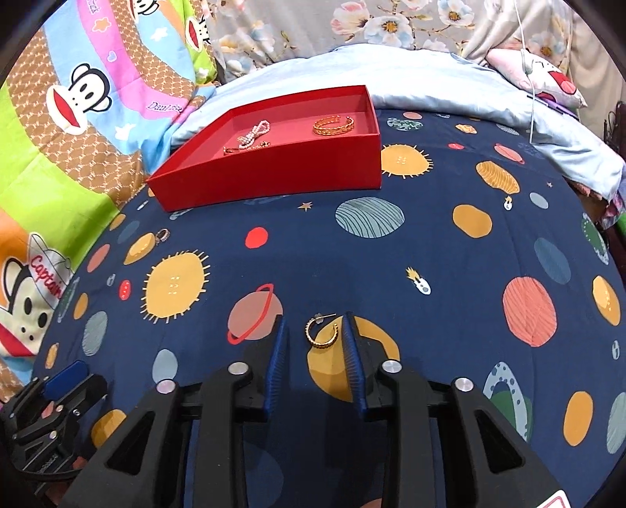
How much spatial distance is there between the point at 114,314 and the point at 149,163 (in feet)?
1.184

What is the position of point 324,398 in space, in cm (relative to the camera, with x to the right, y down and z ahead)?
(0.5, 6.5, 10.4)

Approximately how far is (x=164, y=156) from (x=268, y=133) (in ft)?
0.830

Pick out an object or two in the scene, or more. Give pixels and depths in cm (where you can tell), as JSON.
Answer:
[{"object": "small ring", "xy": [162, 235]}, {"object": "gold chain bracelet", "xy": [333, 125]}, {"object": "light blue blanket", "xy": [430, 81], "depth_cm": 37.5}, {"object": "red tray", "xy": [273, 172], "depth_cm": 19.0}, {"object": "gold hoop earring", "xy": [321, 332]}]

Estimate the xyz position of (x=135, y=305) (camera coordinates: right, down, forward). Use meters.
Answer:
(-0.153, 0.036, 0.164)

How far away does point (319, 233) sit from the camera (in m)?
0.172

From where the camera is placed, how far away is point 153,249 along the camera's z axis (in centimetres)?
20.6

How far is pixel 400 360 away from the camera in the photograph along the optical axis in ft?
0.355

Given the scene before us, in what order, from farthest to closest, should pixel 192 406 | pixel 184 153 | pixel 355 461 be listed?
1. pixel 184 153
2. pixel 355 461
3. pixel 192 406

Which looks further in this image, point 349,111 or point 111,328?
point 349,111

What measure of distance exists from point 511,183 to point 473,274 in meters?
0.143

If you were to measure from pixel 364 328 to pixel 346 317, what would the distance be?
0.048ft

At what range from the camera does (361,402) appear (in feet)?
0.219

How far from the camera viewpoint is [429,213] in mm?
166

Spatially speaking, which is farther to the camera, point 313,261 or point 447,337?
point 313,261

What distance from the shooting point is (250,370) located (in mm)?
75

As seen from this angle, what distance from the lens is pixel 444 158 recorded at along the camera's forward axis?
0.213m

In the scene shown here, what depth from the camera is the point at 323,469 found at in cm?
8.1
